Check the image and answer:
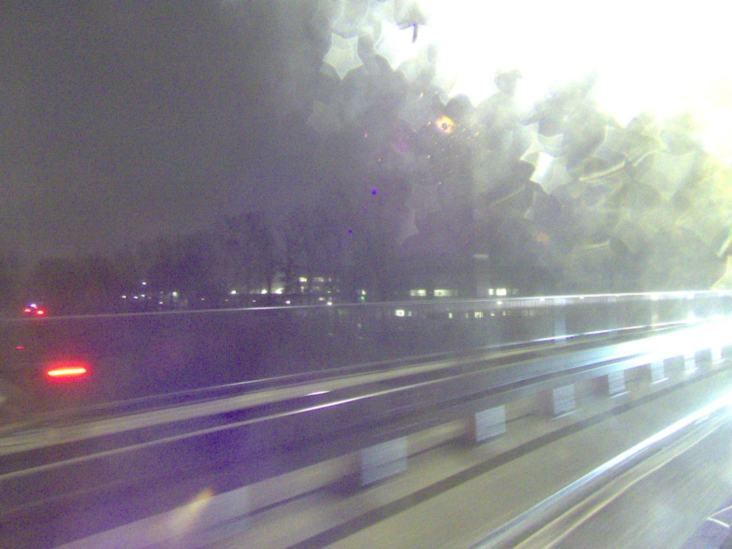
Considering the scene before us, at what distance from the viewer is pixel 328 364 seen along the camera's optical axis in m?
62.0

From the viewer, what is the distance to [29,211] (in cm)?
323

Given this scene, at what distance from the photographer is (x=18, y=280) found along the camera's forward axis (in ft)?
10.6

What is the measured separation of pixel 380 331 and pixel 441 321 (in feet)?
4.41

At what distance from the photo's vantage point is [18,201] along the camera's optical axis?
3228mm

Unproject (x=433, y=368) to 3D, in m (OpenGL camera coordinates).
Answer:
(8.03, -10.98, -61.76)

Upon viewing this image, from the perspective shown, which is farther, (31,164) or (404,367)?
(404,367)

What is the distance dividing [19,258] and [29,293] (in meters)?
0.23

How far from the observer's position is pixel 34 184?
3.31 meters

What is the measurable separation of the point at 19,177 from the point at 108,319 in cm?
174

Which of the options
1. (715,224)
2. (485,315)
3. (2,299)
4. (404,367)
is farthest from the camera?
(715,224)

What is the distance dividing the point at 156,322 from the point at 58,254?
1.60 m

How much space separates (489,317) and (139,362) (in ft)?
217

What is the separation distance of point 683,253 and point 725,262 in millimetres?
5062

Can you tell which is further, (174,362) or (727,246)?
(727,246)

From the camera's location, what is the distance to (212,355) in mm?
70832

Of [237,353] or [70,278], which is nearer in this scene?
[70,278]

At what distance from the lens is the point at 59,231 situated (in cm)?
346

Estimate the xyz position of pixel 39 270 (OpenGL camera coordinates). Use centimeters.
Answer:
(-228, 2, -331)

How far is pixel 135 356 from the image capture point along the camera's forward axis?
7161 centimetres

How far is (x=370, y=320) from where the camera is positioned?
24.0 ft

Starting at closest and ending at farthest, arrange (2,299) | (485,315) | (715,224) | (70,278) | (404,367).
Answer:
(2,299), (70,278), (485,315), (404,367), (715,224)

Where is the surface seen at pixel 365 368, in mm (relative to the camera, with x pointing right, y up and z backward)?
(-162, -10757, -59547)
